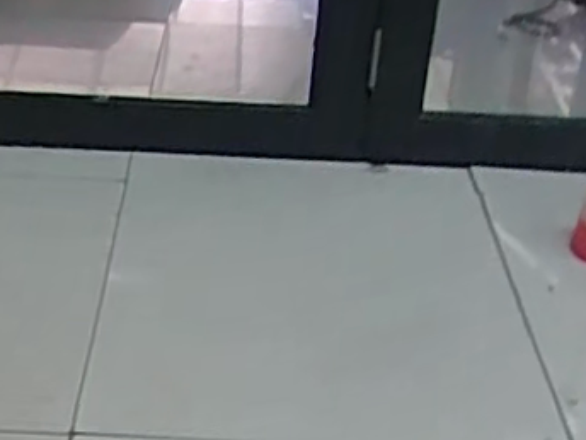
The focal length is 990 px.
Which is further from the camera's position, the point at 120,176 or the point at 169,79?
the point at 169,79

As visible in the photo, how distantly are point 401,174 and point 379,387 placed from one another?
1.853 ft

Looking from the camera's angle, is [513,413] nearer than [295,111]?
Yes

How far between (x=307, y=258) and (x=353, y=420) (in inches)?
17.90

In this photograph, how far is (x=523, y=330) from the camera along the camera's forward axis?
4.423 feet

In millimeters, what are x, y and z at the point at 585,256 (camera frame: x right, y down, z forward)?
(457, 57, 1584)

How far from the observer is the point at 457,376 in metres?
1.350

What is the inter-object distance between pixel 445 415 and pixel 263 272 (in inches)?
18.24

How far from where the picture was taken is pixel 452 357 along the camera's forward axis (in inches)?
54.49

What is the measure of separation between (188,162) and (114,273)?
0.762ft

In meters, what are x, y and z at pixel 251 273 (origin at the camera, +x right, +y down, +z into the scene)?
(-0.069, 0.089, 1.632)

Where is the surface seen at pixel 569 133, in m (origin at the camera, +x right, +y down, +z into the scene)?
(0.445, -0.139, 1.625)

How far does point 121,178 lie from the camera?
5.420ft

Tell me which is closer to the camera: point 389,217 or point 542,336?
point 542,336

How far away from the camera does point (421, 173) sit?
1789 mm

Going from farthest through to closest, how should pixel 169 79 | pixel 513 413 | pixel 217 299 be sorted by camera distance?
pixel 169 79 > pixel 217 299 > pixel 513 413

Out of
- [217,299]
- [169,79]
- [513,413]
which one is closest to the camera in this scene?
[513,413]

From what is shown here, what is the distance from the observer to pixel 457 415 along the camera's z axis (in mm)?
1283

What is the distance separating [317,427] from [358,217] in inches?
21.54

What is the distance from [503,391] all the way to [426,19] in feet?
2.558

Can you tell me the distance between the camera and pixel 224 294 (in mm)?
1608

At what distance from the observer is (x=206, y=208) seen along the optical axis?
1600 millimetres

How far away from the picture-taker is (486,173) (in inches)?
65.97
